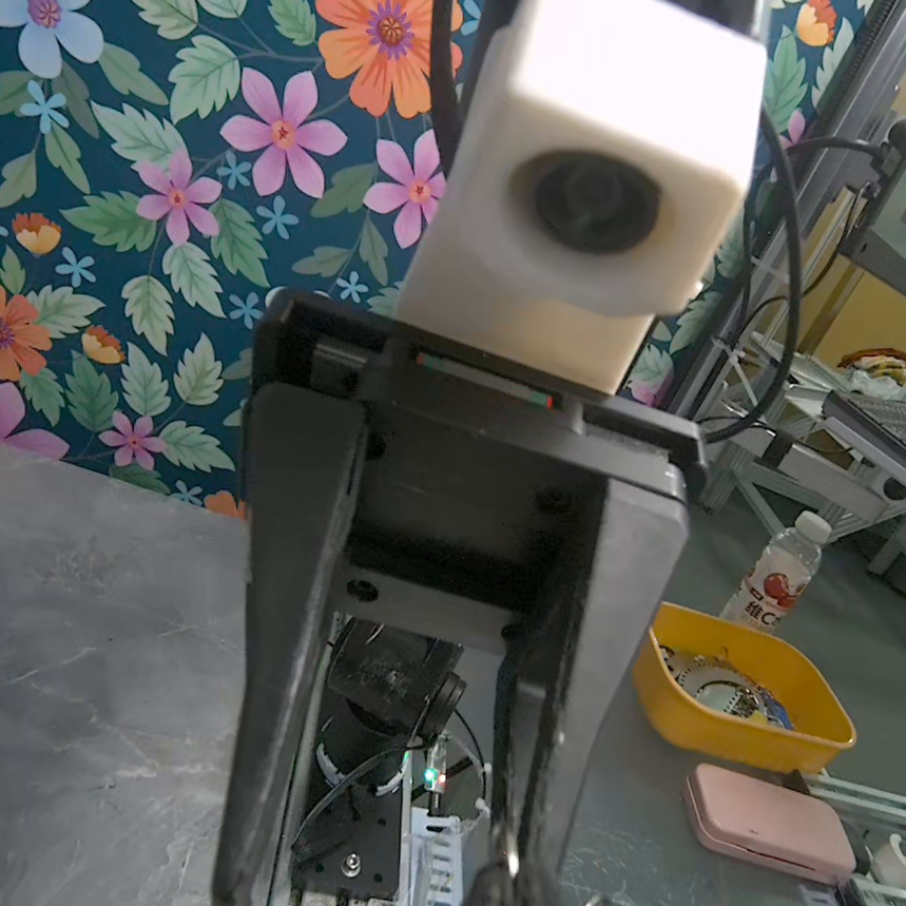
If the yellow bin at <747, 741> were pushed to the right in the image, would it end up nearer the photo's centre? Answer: No
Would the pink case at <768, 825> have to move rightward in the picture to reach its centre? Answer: No
